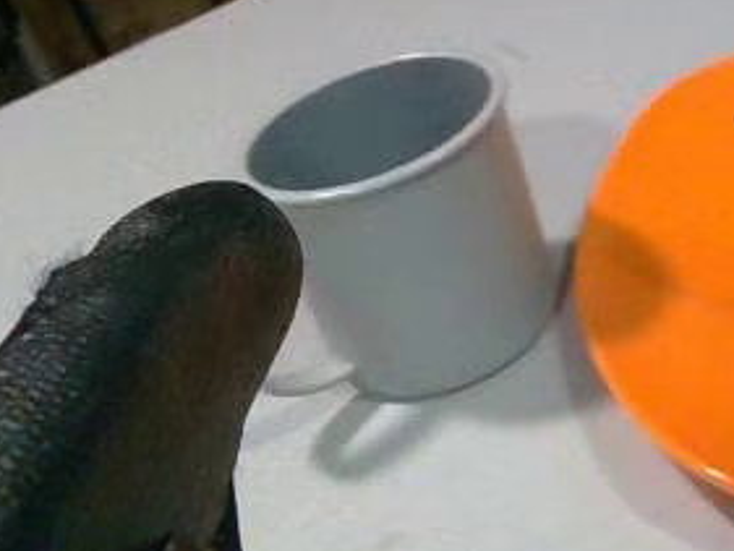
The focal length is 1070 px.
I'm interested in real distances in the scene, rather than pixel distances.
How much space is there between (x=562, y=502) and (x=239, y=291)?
205 mm

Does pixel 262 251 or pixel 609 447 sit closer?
pixel 262 251

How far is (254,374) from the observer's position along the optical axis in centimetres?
9.2

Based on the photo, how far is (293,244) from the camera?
100mm

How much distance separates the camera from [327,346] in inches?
12.84

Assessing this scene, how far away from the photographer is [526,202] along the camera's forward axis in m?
0.320

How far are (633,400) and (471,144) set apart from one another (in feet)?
0.263

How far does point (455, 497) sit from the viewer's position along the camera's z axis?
0.289 metres

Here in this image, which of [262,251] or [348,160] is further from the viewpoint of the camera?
[348,160]

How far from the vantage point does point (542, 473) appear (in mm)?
284

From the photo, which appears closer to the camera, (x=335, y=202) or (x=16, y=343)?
(x=16, y=343)

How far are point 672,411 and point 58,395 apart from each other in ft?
0.715

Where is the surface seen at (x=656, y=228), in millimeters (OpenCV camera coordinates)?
(92, -14, 333)

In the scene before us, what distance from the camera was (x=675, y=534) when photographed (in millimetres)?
254

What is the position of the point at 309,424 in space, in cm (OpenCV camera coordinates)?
(-1.6, 4.4, 33.4)

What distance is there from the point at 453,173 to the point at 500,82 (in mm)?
32

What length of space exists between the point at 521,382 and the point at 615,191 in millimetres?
79

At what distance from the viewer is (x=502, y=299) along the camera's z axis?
0.314m

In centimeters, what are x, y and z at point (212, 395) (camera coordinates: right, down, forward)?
(-1.1, 0.9, 8.3)

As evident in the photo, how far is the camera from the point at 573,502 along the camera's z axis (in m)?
0.273

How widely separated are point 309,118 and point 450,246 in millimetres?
74
